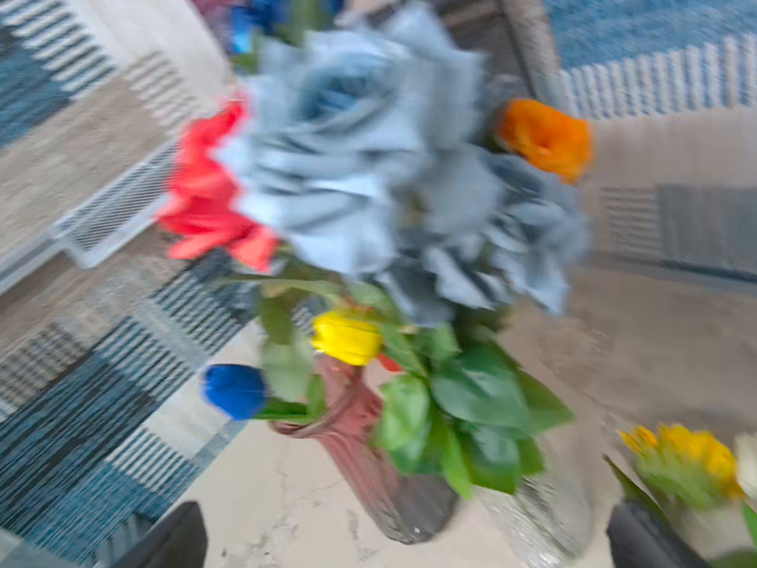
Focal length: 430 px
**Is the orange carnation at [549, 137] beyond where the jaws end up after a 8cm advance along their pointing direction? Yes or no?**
Yes

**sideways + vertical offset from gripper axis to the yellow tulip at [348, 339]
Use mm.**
It's 40mm left and 64mm down.

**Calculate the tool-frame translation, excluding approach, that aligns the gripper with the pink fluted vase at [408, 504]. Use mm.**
The gripper should go 2mm left and 289mm down.

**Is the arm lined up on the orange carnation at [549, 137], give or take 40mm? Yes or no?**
No

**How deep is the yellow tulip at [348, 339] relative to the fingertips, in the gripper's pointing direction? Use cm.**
17.0cm along the approach axis.

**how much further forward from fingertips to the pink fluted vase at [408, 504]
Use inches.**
The pink fluted vase at [408, 504]: 9.2in.

